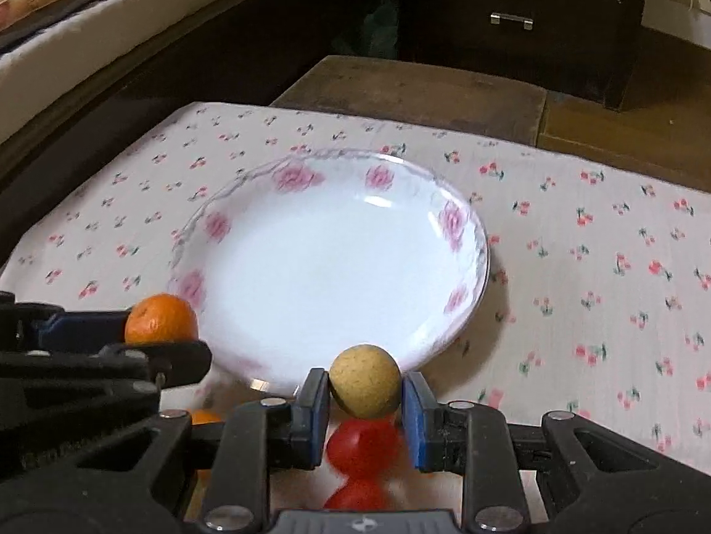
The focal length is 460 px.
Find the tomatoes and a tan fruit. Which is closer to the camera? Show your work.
Tomatoes: at (362, 449), depth ≈ 19.2 cm
Tan fruit: at (364, 379), depth ≈ 13.8 cm
Comparison: 13.8 < 19.2
Closer: tan fruit
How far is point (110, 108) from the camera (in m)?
0.386
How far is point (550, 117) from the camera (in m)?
0.881
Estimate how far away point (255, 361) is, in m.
0.235
